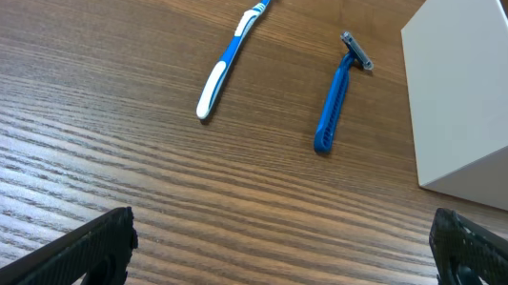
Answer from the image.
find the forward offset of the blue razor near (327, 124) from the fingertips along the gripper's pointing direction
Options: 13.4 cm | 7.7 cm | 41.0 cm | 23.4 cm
13.4 cm
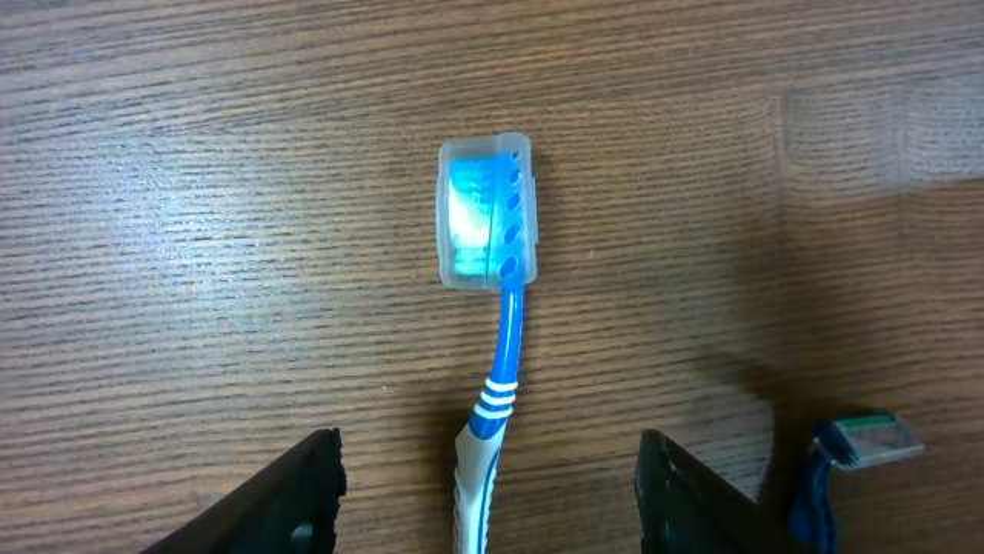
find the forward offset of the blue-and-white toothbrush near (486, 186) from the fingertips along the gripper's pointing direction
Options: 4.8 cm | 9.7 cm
4.8 cm
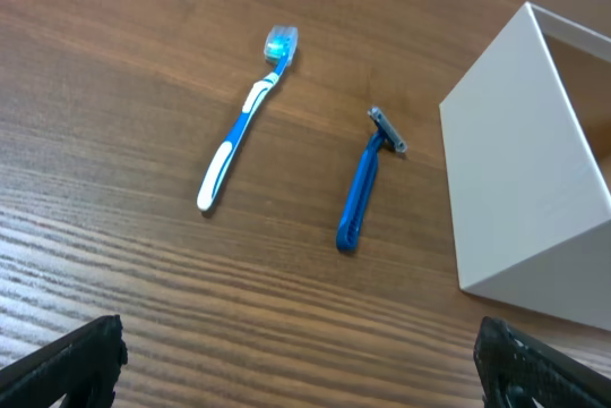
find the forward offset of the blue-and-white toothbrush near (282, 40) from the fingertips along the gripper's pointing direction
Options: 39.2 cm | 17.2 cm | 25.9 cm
25.9 cm
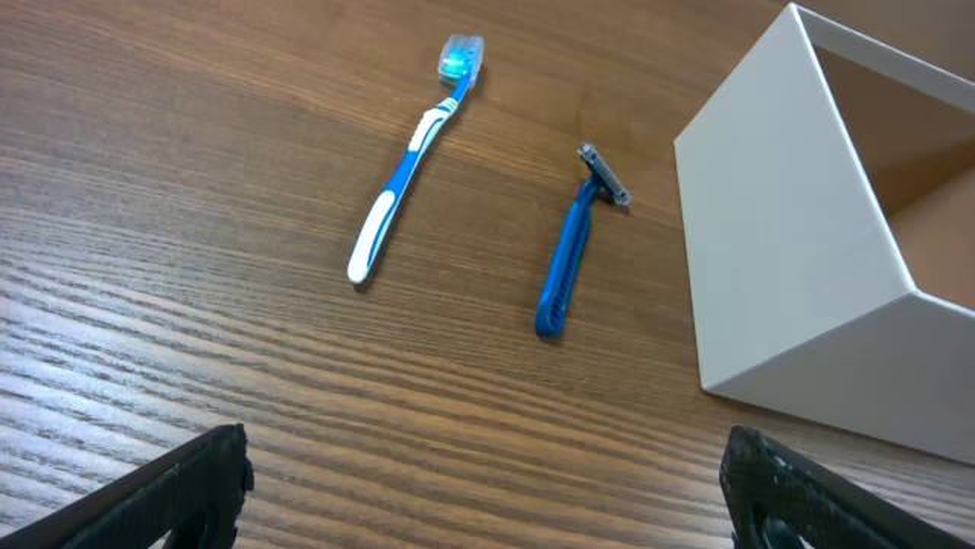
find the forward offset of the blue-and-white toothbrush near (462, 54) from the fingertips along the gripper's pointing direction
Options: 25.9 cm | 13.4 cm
25.9 cm
